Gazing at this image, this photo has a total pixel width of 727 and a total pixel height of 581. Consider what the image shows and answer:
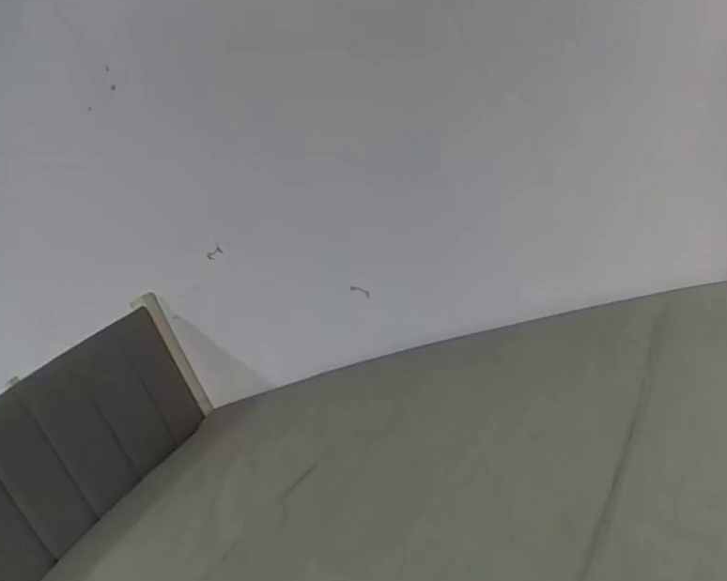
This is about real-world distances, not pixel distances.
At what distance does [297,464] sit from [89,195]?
108.6 centimetres

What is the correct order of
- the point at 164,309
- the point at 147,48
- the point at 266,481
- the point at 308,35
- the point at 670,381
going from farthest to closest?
the point at 164,309 → the point at 147,48 → the point at 308,35 → the point at 266,481 → the point at 670,381

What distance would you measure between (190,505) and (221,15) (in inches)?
42.69

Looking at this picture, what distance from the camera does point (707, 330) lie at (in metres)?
0.75

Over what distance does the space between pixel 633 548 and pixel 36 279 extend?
186.0cm

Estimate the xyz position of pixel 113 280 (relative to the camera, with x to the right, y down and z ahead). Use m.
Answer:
(-0.741, -0.069, 1.515)

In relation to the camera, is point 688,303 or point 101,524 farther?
point 101,524

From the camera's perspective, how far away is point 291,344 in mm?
1367

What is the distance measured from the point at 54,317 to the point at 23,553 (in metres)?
0.97

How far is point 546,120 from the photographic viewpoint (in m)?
1.01

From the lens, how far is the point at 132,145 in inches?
53.57

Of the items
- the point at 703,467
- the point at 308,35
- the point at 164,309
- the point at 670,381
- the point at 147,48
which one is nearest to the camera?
the point at 703,467

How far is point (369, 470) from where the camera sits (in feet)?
2.40

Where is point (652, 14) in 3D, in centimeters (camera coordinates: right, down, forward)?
(51.6, -57.9, 87.6)

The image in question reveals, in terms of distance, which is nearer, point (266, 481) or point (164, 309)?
point (266, 481)

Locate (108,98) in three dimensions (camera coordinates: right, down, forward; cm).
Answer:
(-68.6, -56.5, 134.5)

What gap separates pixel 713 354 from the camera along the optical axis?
2.185ft

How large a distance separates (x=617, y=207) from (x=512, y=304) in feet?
1.01

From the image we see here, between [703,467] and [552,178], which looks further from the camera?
[552,178]

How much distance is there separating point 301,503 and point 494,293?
64.6cm

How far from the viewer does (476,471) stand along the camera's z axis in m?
0.62

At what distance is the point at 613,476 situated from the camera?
1.628 ft

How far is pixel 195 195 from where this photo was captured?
1341 mm
